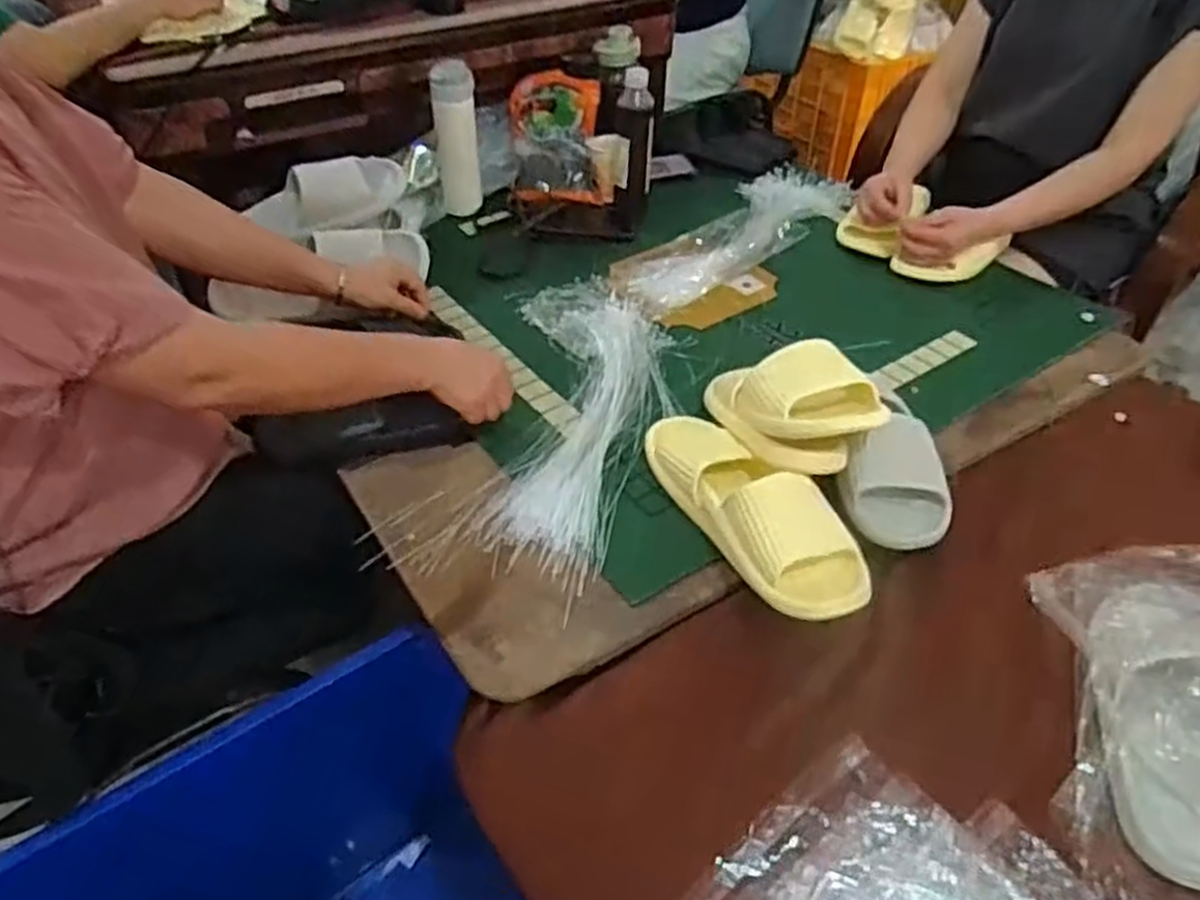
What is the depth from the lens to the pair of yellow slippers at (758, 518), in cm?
77.3
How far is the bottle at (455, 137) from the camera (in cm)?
129.9
